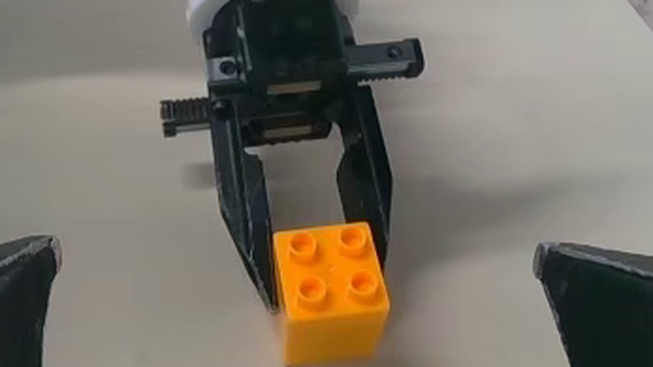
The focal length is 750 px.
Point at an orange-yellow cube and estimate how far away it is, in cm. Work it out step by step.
Position in the image: (330, 273)
Opposite edges: (325, 226), (339, 359)
Size in pixels = sqrt((339 - 325)^2 + (359 - 226)^2) = 134 px
Real size: about 4.3 cm
Depth = focal length * real size / size in pixels = 750 * 4.3 / 134 = 24.1 cm
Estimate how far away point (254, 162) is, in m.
0.254
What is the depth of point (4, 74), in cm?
32.8
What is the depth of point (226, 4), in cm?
25.5
